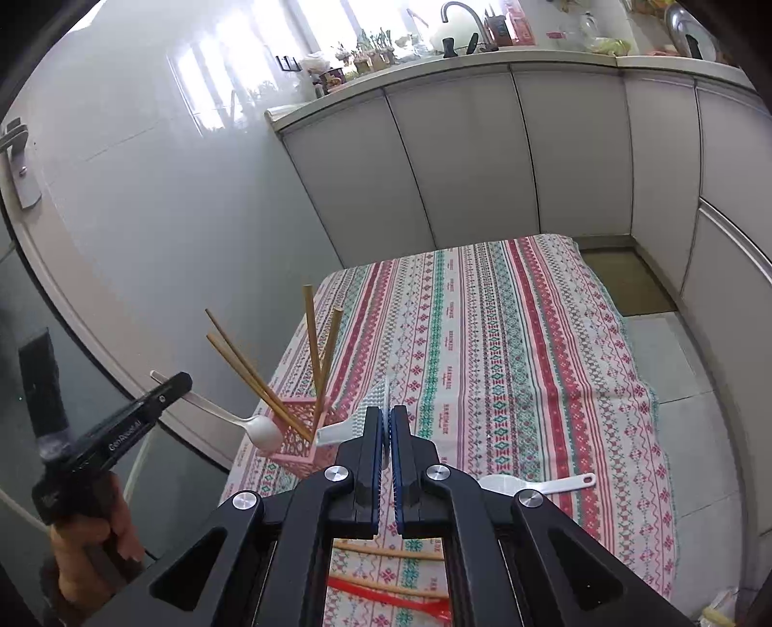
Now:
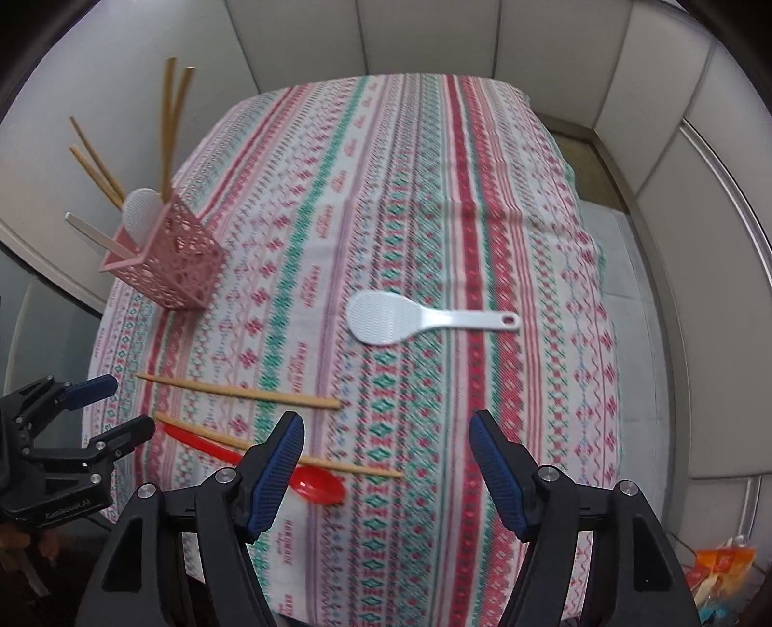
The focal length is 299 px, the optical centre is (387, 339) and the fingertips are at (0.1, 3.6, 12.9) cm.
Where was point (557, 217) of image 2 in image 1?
[618, 381]
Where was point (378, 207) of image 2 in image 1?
[485, 404]
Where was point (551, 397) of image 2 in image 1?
[620, 526]
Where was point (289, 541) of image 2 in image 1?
out of view
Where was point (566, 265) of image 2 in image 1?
[627, 423]
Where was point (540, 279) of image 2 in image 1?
[609, 440]
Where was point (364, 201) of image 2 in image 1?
[473, 399]
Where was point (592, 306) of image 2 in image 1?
[648, 449]
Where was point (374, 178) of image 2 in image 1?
[475, 373]
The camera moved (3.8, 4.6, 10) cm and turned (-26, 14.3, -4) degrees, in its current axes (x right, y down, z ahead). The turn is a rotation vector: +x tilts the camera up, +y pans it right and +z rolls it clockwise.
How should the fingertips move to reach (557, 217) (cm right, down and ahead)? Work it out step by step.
In image 1: (618, 381)
Lens distortion: too large to triangulate
Depth ≈ 25.1 cm
Right of the camera ≈ 17.4 cm
Down from the camera ≈ -12.5 cm
Offset = (right, down, depth) − fingertips = (17.4, -12.5, 25.1) − (0.1, 3.6, 12.9) = (17.3, -16.1, 12.2) cm
Between the fingers? no
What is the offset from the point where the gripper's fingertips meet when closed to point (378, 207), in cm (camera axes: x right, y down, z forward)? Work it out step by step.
In image 1: (485, 404)
Lens distortion: too large to triangulate
Depth ≈ 26.8 cm
Right of the camera ≈ -1.0 cm
Down from the camera ≈ -12.7 cm
Offset = (right, down, depth) − fingertips = (-1.0, -12.7, 26.8) − (0.1, 3.6, 12.9) = (-1.1, -16.3, 13.9) cm
Between the fingers? no
